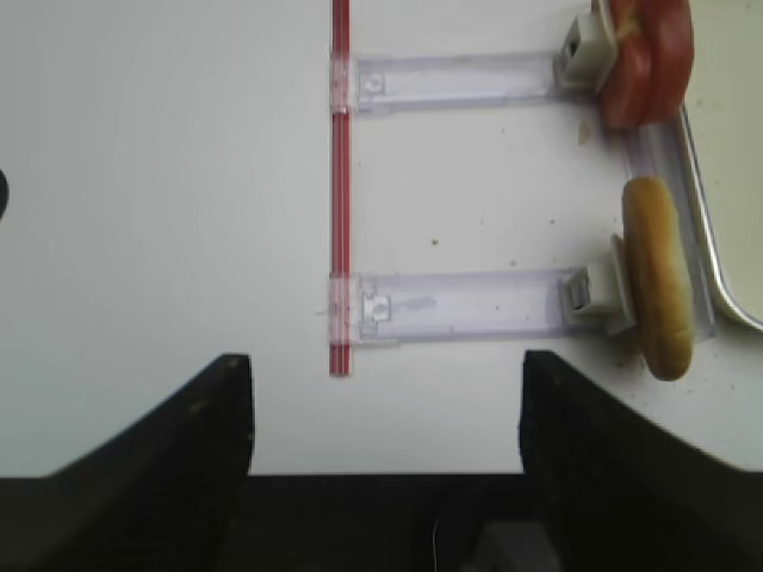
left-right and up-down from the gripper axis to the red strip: 0.024m to the left; 0.020m up
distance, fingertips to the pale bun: 0.145m
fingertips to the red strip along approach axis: 0.248m
